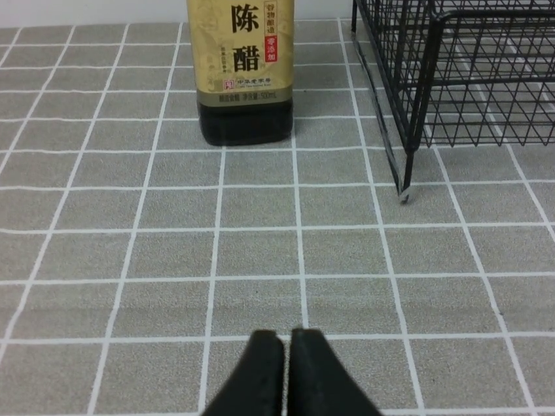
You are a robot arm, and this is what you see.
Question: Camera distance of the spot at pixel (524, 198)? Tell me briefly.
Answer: Approximately 369mm.

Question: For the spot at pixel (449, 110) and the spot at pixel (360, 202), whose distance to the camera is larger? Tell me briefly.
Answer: The spot at pixel (449, 110) is further away.

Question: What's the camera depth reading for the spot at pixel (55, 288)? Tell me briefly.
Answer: About 311mm.

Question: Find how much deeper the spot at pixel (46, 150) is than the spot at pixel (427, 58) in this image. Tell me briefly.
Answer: Around 107mm, I think.

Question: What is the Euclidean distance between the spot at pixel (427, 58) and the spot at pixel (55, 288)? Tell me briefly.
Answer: ~225mm

